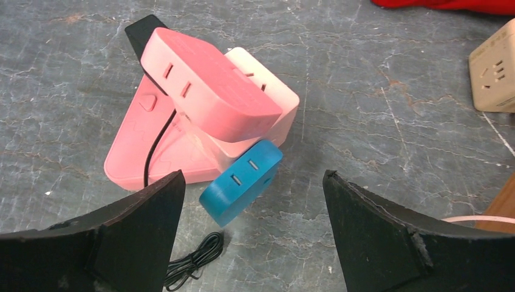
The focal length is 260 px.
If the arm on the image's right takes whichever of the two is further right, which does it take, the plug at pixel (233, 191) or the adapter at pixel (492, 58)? the adapter
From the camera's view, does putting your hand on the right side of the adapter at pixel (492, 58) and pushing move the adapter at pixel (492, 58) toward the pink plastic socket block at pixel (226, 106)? yes
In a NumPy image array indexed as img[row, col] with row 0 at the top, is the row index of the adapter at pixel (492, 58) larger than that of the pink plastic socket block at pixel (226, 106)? no
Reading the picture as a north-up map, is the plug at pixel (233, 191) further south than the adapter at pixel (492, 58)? yes
